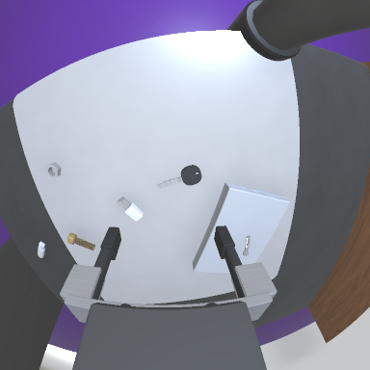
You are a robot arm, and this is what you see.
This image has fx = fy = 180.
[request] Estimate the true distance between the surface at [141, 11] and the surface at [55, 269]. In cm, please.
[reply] approx. 106.6 centimeters
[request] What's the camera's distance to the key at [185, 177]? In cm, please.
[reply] approx. 22.1 centimeters
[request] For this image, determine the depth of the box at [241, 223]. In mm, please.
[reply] approx. 237 millimeters
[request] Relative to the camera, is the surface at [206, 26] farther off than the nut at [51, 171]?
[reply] yep
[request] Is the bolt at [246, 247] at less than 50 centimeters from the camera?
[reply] yep
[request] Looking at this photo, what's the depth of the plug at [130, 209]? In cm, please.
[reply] approx. 22.0 centimeters
